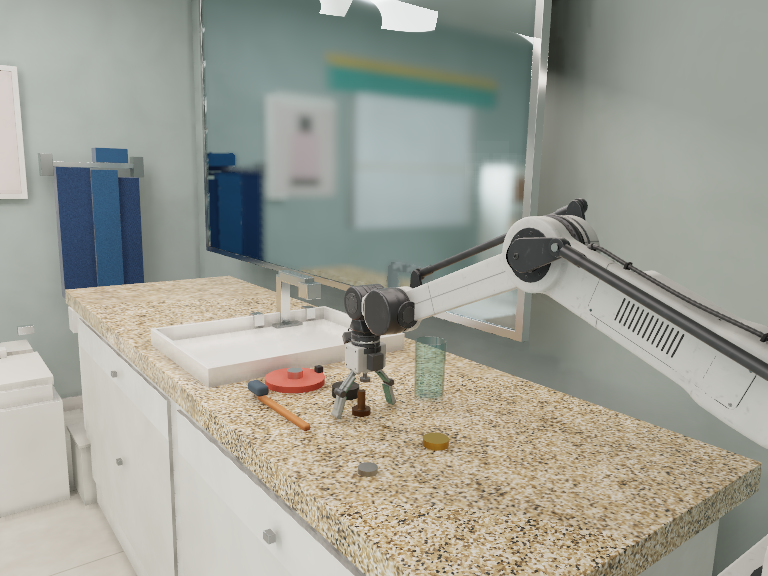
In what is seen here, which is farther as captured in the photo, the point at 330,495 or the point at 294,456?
the point at 294,456

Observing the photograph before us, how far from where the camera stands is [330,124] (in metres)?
2.19

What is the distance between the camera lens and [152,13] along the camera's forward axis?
11.821ft

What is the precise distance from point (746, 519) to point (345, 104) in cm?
168.2

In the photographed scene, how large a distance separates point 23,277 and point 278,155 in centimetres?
189.3

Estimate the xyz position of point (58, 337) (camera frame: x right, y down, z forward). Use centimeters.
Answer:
(-192.7, 29.3, 357.2)

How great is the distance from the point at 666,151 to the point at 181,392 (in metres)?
1.32

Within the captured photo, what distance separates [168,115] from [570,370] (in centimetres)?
304.5

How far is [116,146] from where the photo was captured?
359.9 cm

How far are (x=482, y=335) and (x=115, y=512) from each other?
1.56m

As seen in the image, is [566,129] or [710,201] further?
[566,129]

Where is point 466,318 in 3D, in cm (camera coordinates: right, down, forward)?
(23.5, 8.7, 171.7)

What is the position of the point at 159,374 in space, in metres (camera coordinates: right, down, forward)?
(-0.605, 0.233, 1.627)

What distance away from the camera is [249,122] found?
2713mm

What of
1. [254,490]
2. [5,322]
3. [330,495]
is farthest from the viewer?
[5,322]

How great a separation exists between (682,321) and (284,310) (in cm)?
157.8

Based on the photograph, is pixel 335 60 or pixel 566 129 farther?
pixel 335 60

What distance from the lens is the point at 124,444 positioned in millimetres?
2099

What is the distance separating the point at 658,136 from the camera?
1.48m

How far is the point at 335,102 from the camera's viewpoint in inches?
84.77

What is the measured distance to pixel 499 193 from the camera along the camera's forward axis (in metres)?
1.58

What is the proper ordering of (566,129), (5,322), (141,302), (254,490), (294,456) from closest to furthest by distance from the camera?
(294,456) → (254,490) → (566,129) → (141,302) → (5,322)

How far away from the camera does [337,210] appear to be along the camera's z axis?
2.21m
